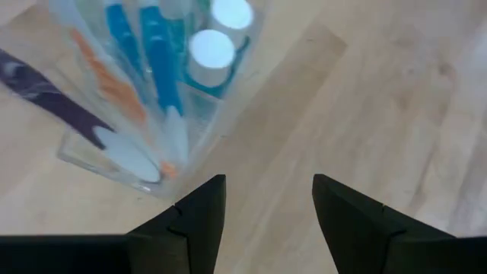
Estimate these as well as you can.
Prompt: Is the separation between the toothbrush near 24,80 and the tool tip below 12 centimeters?
1) Yes 2) No
Response: 2) No

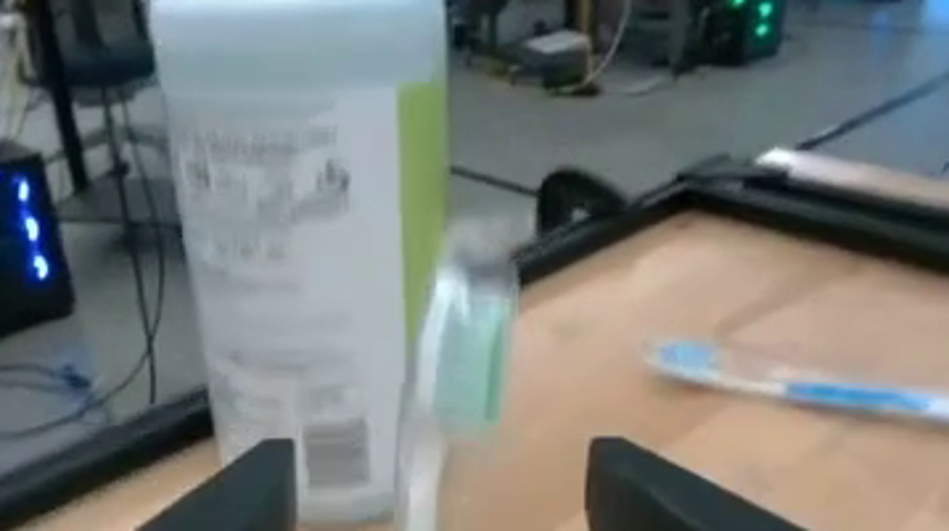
Prompt: Is the separation between the toothbrush near 688,360 and the tool tip below 90 centimeters?
1) Yes 2) No
Response: 1) Yes

